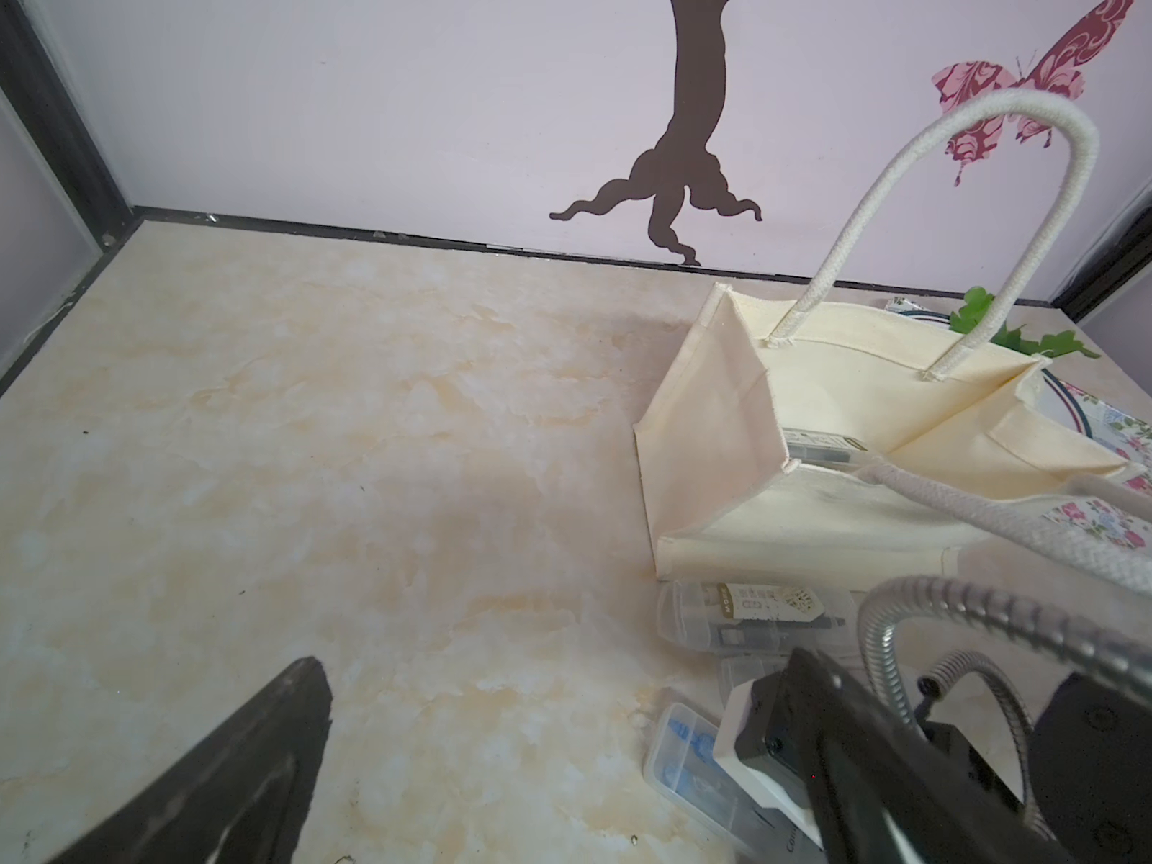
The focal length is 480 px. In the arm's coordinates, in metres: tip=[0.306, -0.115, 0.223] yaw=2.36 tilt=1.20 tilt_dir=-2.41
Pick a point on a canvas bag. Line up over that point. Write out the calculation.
Canvas bag: pixel (855, 370)
Spot straight below the gripper: (494, 801)
Error right in the picture ≈ 0.234 m
Error up in the picture ≈ 0.223 m
Picture right, in the arm's axes = (cos(yaw), sin(yaw)) = (cos(2.36), sin(2.36)) = (-0.710, 0.704)
Picture up, in the arm's axes = (-sin(yaw), cos(yaw)) = (-0.704, -0.710)
Move = error right × picture right + error up × picture up = 0.234 × (-0.710, 0.704) + 0.223 × (-0.704, -0.710) = (-0.323, 0.006) m
Target = tip + move = (0.306, -0.115) + (-0.323, 0.006) = (-0.017, -0.109) m
Distance to move = √((-0.323)² + 0.006²) = 0.323 m
Already lined up (within 0.02 m)? 0.323 ≥ 0.02, so no
